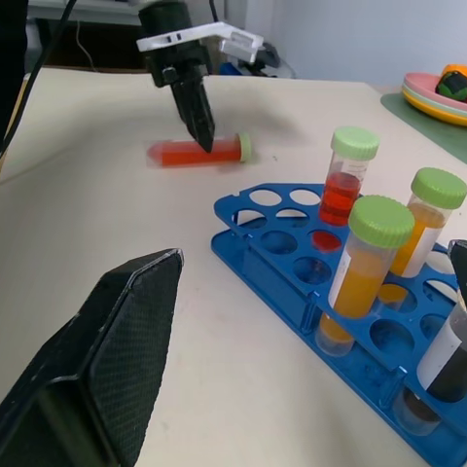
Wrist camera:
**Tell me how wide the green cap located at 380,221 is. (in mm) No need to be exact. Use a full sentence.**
From the image, the width of the green cap located at 380,221 is estimated at 31 mm.

